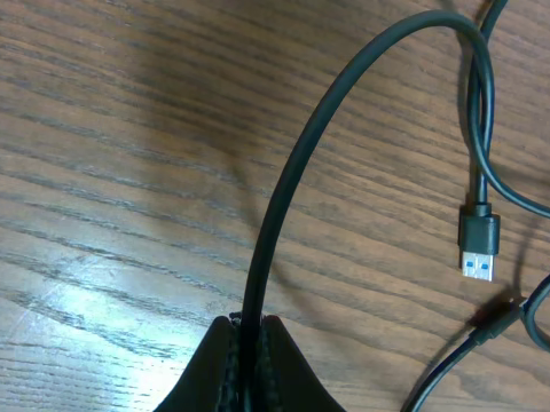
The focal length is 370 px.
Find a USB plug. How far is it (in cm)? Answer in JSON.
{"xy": [479, 222], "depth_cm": 16.6}
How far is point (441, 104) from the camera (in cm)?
15.7
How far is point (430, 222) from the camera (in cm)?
16.7
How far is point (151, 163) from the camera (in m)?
0.141
